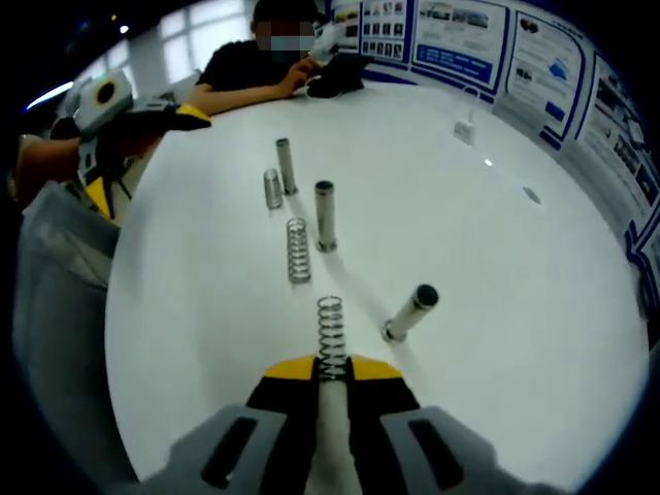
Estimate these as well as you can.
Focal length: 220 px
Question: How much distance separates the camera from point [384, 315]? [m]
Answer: 0.136 meters.

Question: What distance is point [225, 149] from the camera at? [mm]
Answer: 280 millimeters.

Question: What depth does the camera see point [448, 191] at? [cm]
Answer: 21.5 centimeters.

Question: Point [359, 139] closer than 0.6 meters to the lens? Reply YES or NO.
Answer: YES.

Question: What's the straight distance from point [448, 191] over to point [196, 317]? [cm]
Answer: 27.2 centimeters.

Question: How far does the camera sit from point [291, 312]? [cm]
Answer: 13.7 centimeters.

